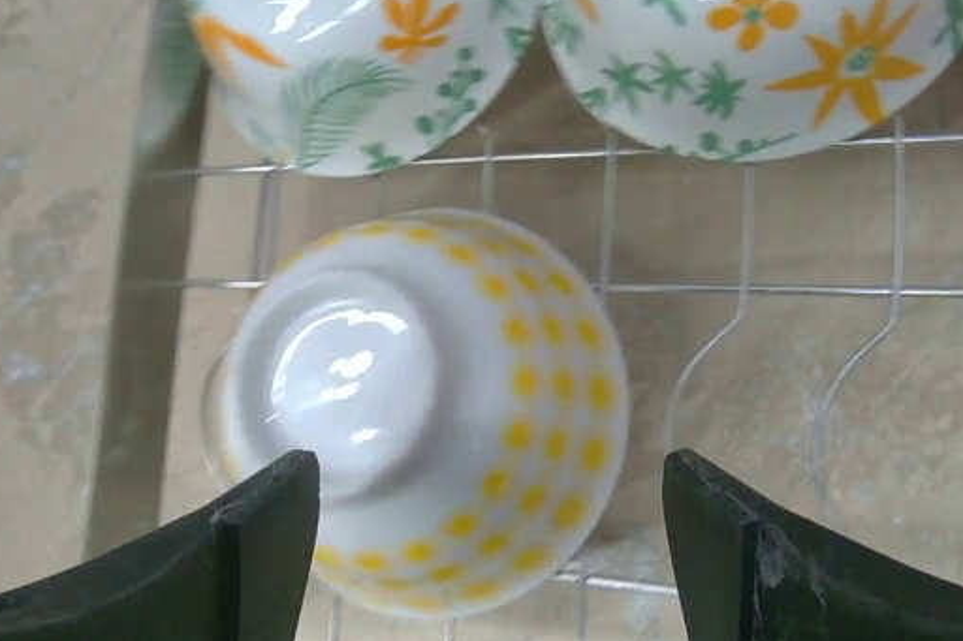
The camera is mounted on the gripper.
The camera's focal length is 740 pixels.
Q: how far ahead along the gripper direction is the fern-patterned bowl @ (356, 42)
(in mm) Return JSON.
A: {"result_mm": 116}
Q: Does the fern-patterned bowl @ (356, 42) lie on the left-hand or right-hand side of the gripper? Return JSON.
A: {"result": "left"}
